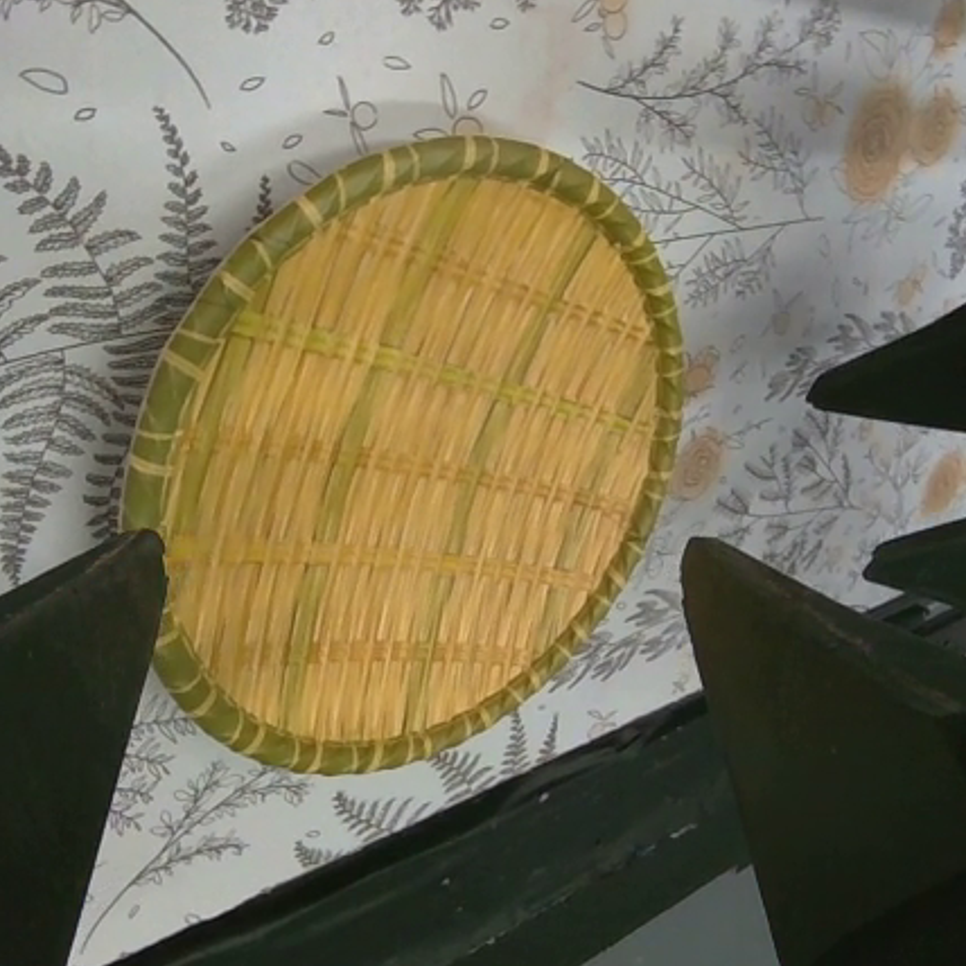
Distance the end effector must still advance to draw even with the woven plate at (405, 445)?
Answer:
7.4 cm ahead.
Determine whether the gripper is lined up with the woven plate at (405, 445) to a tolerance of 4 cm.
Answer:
No
